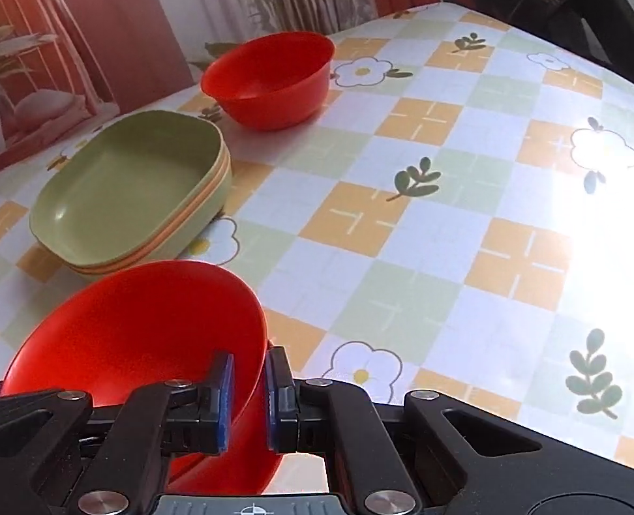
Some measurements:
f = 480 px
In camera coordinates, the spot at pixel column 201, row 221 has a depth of 0.324 m.
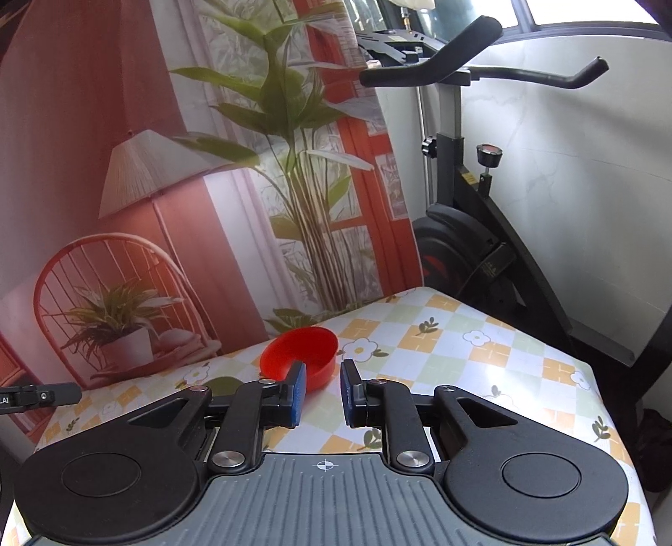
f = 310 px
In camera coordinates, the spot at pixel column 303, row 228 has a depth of 0.646 m.
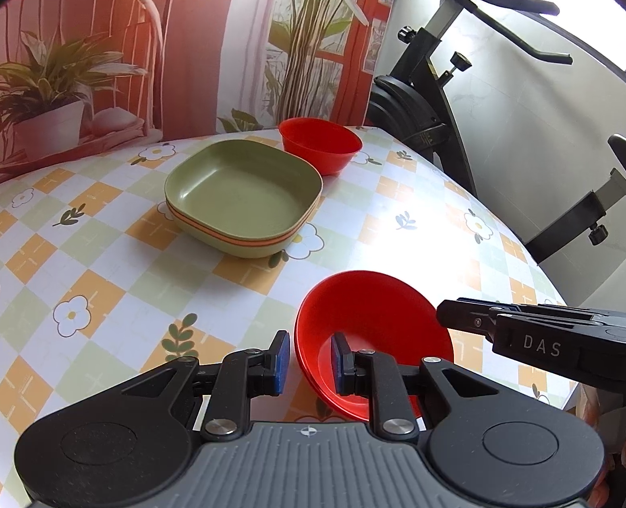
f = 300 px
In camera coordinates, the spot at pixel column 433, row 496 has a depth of 0.036 m.
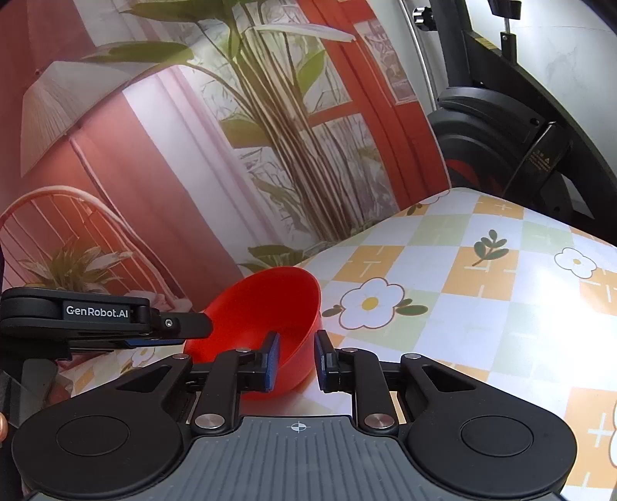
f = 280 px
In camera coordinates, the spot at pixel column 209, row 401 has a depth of 0.064 m.
